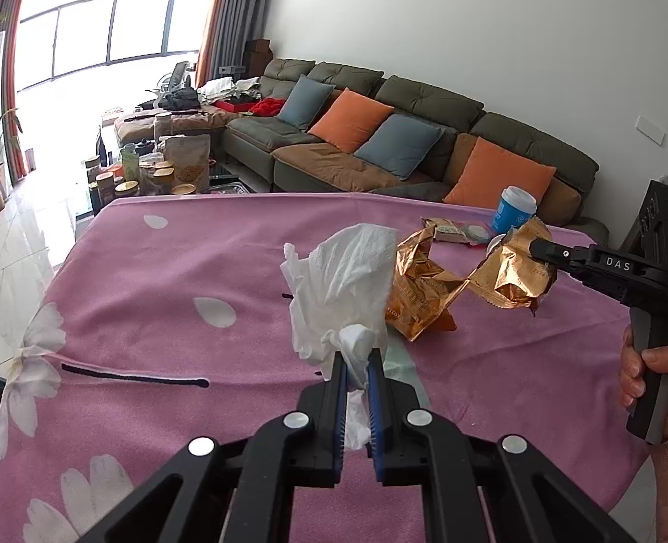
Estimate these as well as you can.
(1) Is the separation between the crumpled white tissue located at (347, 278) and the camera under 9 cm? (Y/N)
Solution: N
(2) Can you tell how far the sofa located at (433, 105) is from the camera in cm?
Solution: Depth: 151.8 cm.
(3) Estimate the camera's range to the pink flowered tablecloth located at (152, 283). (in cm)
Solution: It's 23.0 cm away.
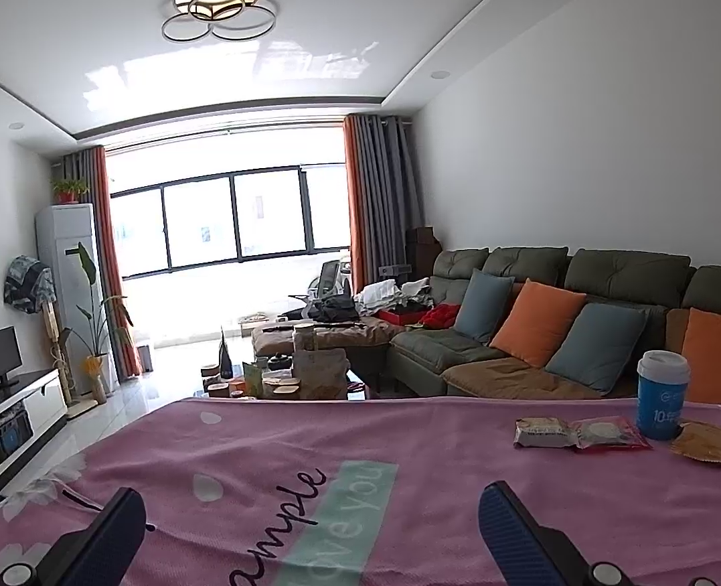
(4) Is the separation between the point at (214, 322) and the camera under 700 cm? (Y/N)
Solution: Y
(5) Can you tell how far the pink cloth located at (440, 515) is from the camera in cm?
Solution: Depth: 24.0 cm.
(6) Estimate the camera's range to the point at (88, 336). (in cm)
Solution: It's 286.2 cm away.
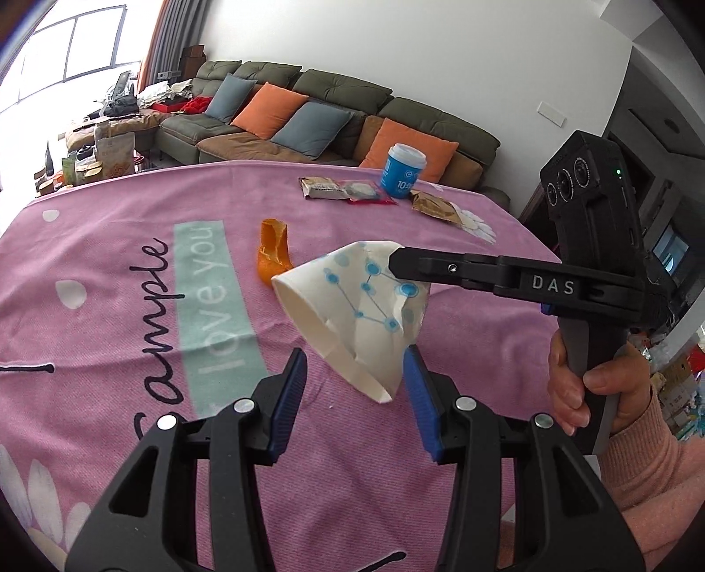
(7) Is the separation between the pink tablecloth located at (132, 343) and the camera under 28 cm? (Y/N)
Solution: Y
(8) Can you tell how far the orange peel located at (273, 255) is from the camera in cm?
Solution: Depth: 19.0 cm.
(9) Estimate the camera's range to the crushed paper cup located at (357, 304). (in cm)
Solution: It's 14.3 cm away.
